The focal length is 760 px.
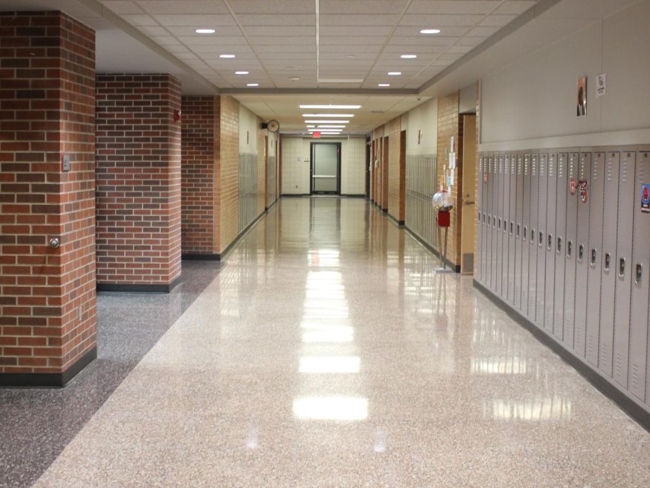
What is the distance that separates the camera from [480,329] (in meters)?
7.29

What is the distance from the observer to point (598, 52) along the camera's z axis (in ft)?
18.4

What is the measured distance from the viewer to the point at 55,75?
513 cm

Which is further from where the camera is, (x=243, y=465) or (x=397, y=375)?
(x=397, y=375)

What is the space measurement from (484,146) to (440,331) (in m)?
2.92

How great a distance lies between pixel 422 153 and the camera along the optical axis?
47.5 feet

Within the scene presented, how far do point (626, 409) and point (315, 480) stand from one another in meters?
2.27

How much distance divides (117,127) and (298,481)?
6.16 meters

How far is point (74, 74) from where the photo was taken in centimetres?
543

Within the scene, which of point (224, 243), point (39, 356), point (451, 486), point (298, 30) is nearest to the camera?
point (451, 486)

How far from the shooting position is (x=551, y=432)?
4.53 m

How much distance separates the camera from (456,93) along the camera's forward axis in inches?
433

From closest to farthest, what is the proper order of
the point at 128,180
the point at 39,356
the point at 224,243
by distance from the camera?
the point at 39,356, the point at 128,180, the point at 224,243

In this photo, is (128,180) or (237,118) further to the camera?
(237,118)

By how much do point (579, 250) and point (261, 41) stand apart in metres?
3.41

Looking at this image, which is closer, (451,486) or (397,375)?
(451,486)

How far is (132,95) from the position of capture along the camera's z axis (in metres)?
8.72

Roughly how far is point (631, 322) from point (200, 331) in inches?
147

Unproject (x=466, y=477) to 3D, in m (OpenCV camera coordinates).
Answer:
(0.70, 1.16, 3.84)

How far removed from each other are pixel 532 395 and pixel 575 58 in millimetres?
2690

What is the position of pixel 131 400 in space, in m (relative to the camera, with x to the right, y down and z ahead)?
(-1.27, 1.03, 4.94)

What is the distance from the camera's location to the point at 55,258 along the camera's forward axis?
5.23 meters

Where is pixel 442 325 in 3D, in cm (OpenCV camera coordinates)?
(113, 79, 742)
